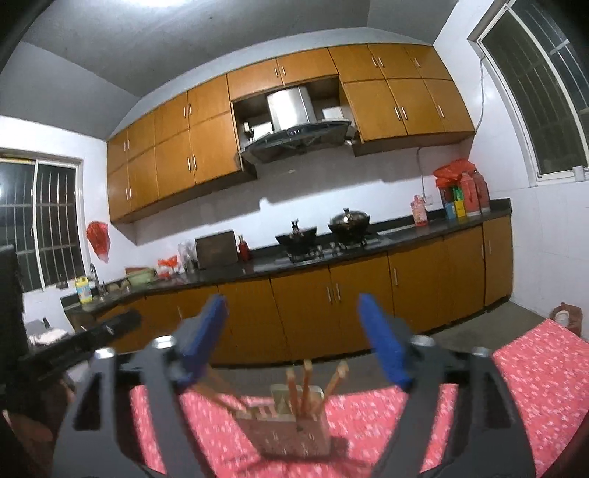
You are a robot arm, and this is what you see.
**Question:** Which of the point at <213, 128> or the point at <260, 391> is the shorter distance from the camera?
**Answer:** point at <260, 391>

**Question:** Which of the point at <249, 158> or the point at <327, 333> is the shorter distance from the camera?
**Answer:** point at <327, 333>

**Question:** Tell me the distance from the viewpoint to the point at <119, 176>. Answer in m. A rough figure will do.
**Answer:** 1.8

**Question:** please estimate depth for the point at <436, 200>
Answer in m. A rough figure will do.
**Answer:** 1.8

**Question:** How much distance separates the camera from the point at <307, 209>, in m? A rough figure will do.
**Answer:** 1.9

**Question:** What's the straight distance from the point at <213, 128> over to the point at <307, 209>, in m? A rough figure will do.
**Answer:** 1.1

